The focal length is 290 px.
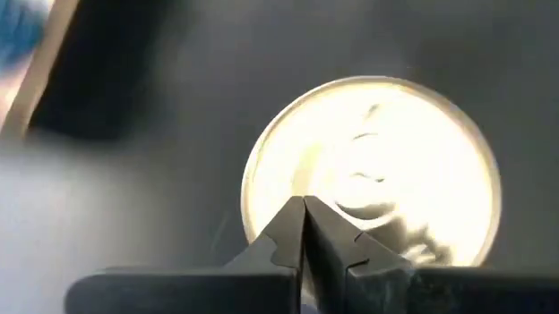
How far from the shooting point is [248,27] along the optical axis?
7.19 inches

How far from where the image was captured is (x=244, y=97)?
0.172 m

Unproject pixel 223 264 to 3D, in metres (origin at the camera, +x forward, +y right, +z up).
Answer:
(0.153, -0.030, -0.057)

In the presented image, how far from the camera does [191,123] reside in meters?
0.176

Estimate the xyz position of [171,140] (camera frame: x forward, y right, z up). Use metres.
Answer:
(0.177, -0.066, 0.010)

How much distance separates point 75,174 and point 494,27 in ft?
0.849

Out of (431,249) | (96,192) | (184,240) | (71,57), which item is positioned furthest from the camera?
(71,57)

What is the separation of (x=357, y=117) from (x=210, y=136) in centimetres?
8.5

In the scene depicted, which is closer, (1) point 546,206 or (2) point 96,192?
(1) point 546,206

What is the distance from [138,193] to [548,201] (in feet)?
0.686

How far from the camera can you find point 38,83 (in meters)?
0.166

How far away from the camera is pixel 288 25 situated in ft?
0.578

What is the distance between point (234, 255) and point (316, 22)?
141 millimetres

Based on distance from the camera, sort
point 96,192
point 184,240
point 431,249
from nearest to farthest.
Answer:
point 431,249 → point 184,240 → point 96,192

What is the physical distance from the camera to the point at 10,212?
0.193m

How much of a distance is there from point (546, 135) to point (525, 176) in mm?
22

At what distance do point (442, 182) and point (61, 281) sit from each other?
0.220 metres

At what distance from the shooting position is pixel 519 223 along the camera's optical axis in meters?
0.127

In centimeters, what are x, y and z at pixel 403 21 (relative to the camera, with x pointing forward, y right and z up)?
(16.0, 6.9, 7.5)

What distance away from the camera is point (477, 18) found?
151 mm

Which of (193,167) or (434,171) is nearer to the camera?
(434,171)

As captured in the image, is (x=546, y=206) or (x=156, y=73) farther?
(x=156, y=73)

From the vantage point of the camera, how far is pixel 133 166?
17.9 cm
